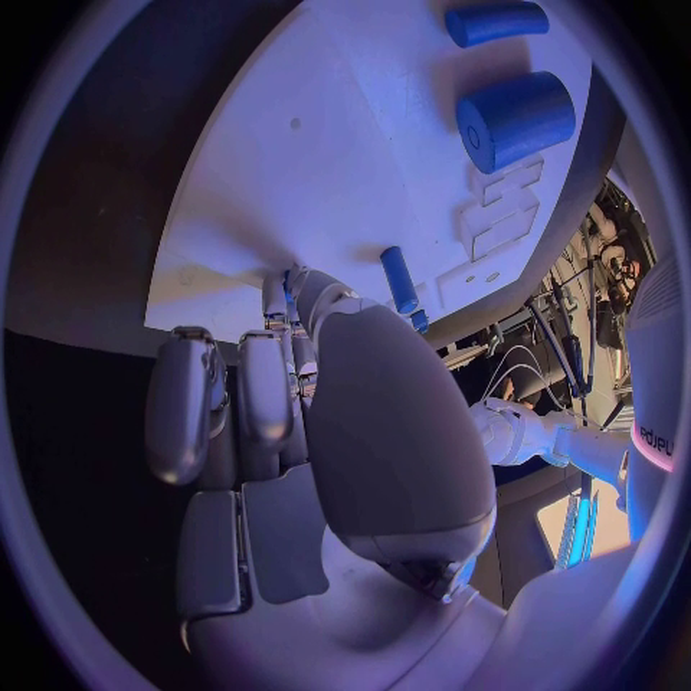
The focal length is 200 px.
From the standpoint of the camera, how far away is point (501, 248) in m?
0.165

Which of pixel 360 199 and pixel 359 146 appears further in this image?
pixel 360 199

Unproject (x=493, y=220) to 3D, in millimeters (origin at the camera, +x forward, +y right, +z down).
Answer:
(111, 118, -77)

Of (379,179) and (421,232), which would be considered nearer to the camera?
(379,179)

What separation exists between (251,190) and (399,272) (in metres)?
0.099

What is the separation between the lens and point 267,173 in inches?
2.96

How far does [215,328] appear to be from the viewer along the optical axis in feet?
0.581

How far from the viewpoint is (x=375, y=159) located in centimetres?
8.2

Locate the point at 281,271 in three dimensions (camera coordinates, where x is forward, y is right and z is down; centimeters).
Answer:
(13.8, -4.4, -4.4)

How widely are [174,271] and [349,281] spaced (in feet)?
0.463

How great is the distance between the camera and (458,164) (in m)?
0.087

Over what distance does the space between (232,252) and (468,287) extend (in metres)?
0.279

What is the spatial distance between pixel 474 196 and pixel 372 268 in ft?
0.323

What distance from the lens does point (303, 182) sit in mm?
85

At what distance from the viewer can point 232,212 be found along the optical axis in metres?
0.085

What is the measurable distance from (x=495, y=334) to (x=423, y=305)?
1324 mm

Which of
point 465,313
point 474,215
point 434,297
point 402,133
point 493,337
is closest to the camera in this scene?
point 402,133

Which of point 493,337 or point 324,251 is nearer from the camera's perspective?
point 324,251

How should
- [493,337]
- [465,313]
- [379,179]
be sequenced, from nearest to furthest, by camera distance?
[379,179], [465,313], [493,337]

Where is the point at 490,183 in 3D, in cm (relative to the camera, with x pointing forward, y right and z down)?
(8.9, 9.9, -8.6)

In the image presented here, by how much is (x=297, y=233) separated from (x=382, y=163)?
61mm

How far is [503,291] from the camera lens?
310 millimetres

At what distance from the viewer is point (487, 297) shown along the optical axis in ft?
1.028
